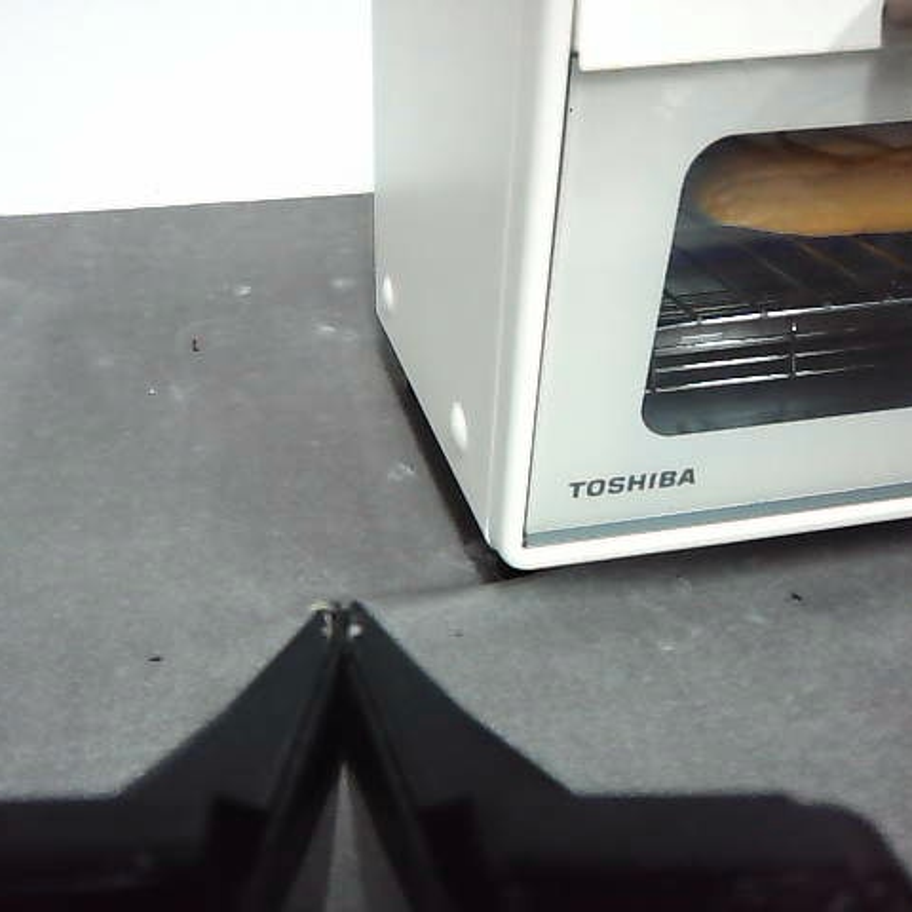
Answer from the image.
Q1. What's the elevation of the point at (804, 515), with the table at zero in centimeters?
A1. 3.5cm.

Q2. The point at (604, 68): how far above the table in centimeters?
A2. 17.2cm.

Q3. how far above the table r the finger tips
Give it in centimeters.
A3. 11.6cm.

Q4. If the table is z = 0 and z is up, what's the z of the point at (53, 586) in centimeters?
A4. 0.0cm.

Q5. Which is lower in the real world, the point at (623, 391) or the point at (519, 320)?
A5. The point at (623, 391).

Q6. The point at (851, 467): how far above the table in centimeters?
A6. 4.8cm.

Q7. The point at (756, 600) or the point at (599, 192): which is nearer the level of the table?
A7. The point at (756, 600).

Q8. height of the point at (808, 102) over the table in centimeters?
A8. 16.2cm.

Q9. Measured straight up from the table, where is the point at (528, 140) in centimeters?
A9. 15.7cm.

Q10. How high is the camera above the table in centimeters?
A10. 20.9cm.

